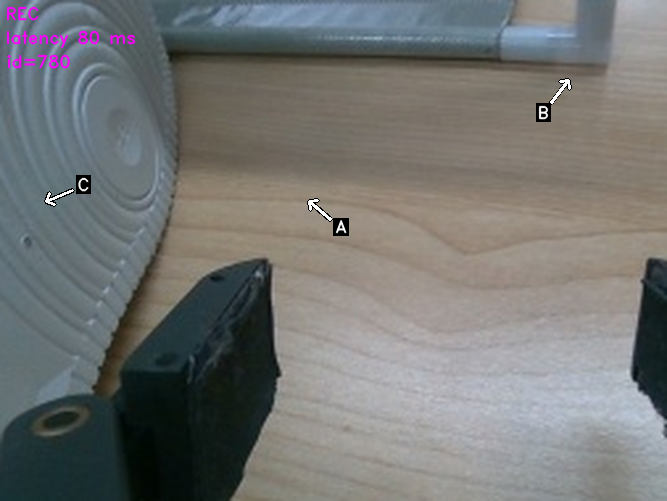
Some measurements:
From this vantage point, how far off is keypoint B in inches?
7.2 inches

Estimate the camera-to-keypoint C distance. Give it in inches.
5.6 inches

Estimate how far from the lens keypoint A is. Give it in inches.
7.3 inches

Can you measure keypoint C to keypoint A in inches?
2.9 inches

